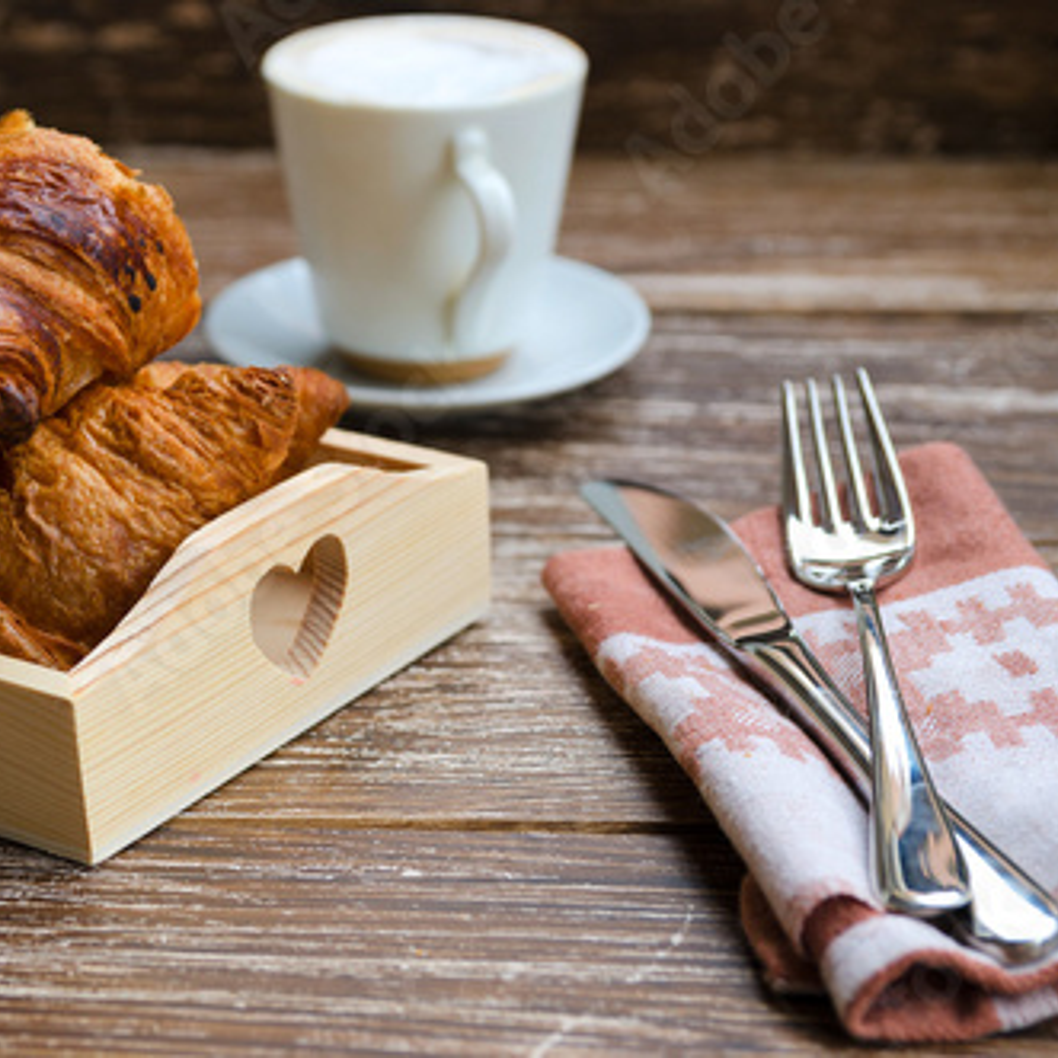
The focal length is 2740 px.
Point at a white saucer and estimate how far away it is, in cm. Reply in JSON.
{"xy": [532, 369], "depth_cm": 92.2}
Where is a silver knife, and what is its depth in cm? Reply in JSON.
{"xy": [807, 685], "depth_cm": 67.6}
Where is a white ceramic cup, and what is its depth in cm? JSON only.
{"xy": [426, 180], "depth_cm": 88.3}
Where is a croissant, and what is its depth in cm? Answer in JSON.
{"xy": [113, 500], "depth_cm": 67.7}
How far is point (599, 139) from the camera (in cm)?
122.9
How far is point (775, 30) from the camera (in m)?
1.182
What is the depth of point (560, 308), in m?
0.975
